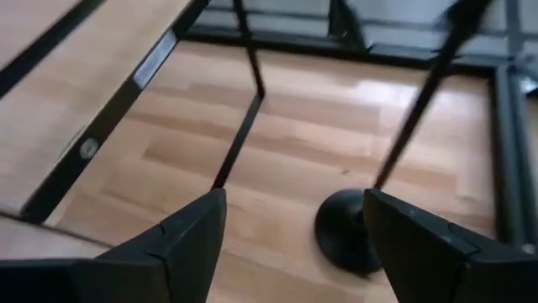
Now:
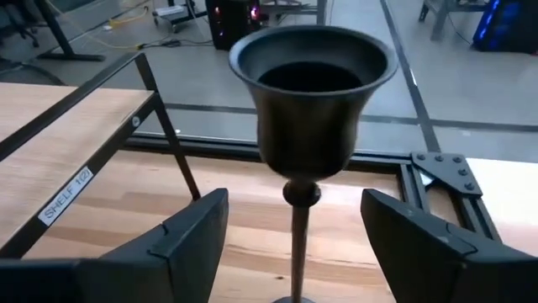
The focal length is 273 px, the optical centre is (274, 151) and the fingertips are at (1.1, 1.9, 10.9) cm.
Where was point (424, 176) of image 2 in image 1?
[525, 82]
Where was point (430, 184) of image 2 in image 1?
[532, 92]
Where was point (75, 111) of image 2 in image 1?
out of view
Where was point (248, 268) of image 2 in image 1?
[314, 162]
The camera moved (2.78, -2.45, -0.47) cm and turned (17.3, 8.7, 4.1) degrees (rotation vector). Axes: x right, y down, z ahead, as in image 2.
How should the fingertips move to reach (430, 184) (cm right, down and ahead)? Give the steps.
Match in image 1: (532, 92)
Lens distortion: small
Corrected for the turn = (532, 92) rotated by (-17.3, -8.7, -4.1) degrees = (457, 163)
Shift in x = 457 - 430 = 27 px
Pixels from centre = 457 - 274 = 183 px
Depth = (focal length · move right - pixels from centre · move ahead) / shift = (273 · 2.78 - 183 · (-0.47)) / 27 = (758.94 - (-86.01)) / 27 = 844.95 / 27 = 31.3 cm
Right of the camera ≈ 18.1 cm
Down from the camera ≈ 3.8 cm
From the fingertips = (right, down, depth) - fingertips = (18.1, 3.8, 31.3) - (1.1, 1.9, 10.9) = (17.0, 1.9, 20.4) cm
Is that point where the fingertips would close? no
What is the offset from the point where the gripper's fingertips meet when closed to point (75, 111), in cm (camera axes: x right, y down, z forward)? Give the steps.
Match in image 1: out of view, so can't triangulate
Depth ≈ 20.2 cm
Right of the camera ≈ -15.0 cm
Down from the camera ≈ -3.0 cm
From the fingertips = (right, down, depth) - fingertips = (-15.0, -3.0, 20.2) - (1.1, 1.9, 10.9) = (-16.1, -4.9, 9.3) cm
Is that point where the fingertips would close? no
